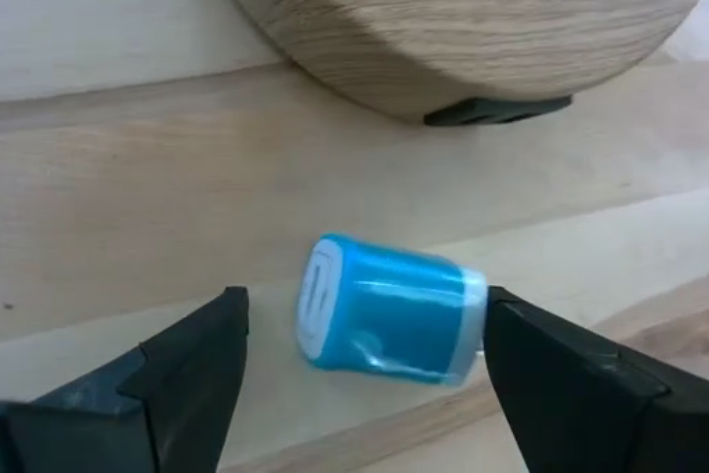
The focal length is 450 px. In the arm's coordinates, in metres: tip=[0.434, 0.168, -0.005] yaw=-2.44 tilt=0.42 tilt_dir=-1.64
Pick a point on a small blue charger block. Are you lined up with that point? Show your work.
Small blue charger block: at (389, 326)
Going straight down, the gripper lands at: (365, 305)
Error right in the picture ≈ -0.004 m
Error up in the picture ≈ 0.000 m
Picture right, in the arm's axes = (cos(yaw), sin(yaw)) = (cos(-2.44), sin(-2.44)) = (-0.764, -0.645)
Picture up, in the arm's axes = (-sin(yaw), cos(yaw)) = (0.645, -0.764)
Move = error right × picture right + error up × picture up = -0.004 × (-0.764, -0.645) + 0.000 × (0.645, -0.764) = (0.003, 0.003) m
Goal = tip + move = (0.434, 0.168) + (0.003, 0.003) = (0.437, 0.171) m
Distance to move = √(0.003² + 0.003²) = 0.004 m
Lined up (within 0.02 m)? 0.004 < 0.02, so yes
